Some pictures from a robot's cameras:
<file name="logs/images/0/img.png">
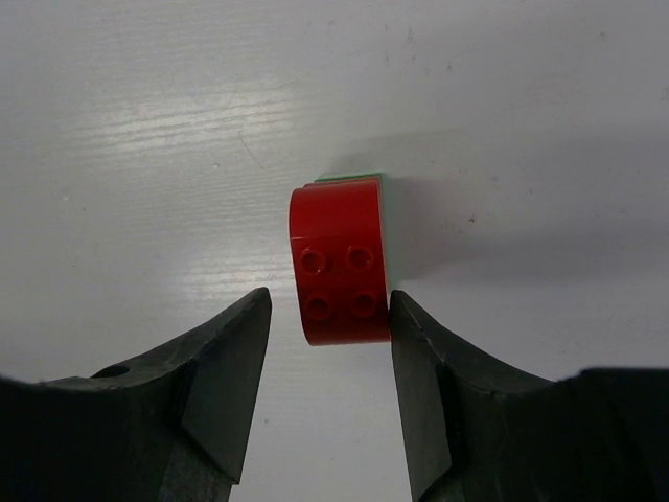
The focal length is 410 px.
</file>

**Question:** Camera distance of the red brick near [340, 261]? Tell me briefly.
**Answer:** 144 millimetres.

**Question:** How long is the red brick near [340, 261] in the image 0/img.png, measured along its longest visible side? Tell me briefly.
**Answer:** My estimate is 61 millimetres.

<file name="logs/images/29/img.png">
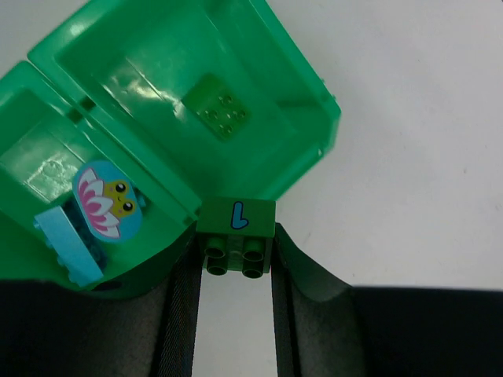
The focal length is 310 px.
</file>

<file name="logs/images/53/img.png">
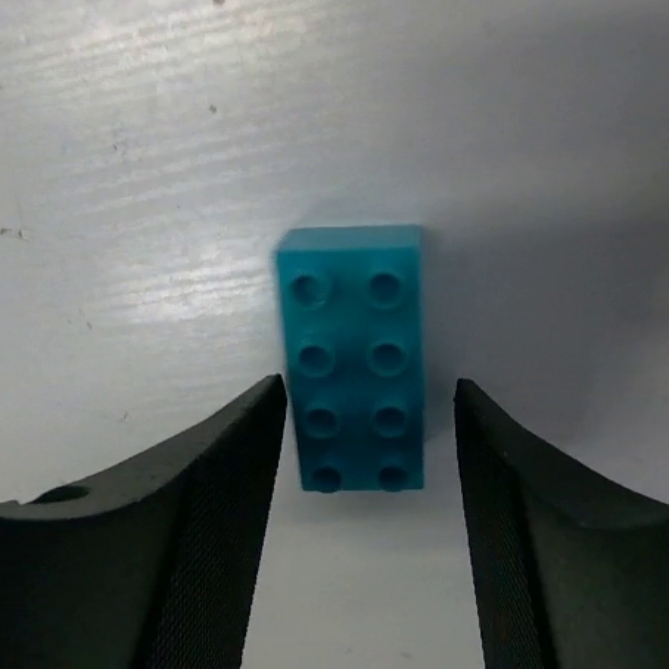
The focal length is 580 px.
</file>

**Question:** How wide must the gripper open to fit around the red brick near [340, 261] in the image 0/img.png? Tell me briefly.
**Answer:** About 32 millimetres.

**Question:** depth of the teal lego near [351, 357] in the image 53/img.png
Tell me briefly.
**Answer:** Around 124 millimetres.

